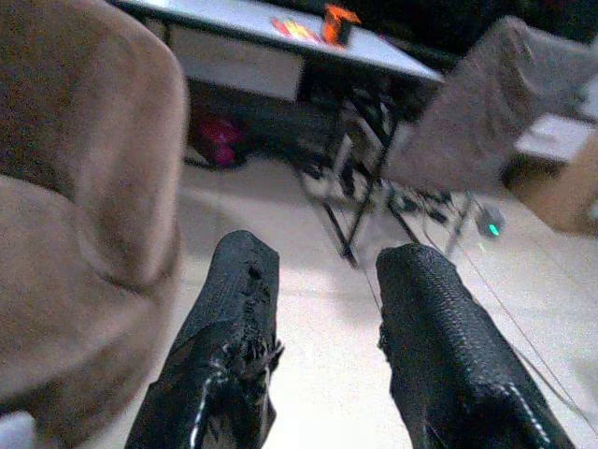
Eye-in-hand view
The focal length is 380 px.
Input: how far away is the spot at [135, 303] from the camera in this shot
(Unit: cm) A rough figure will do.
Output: around 63 centimeters
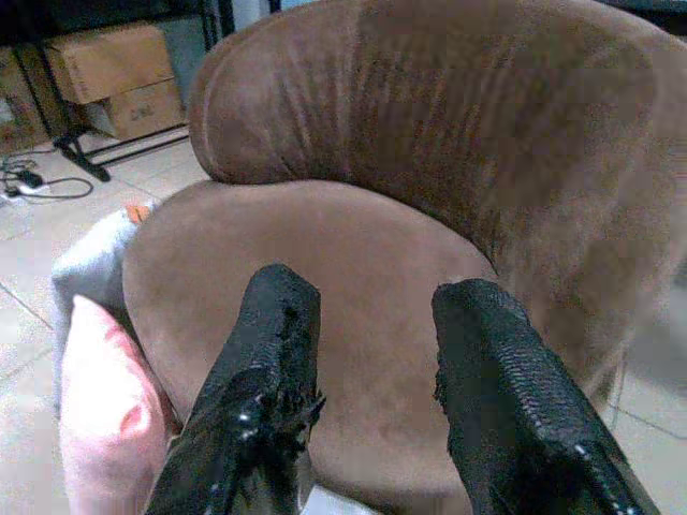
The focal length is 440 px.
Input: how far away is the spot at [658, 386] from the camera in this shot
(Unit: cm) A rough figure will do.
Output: around 97 centimeters
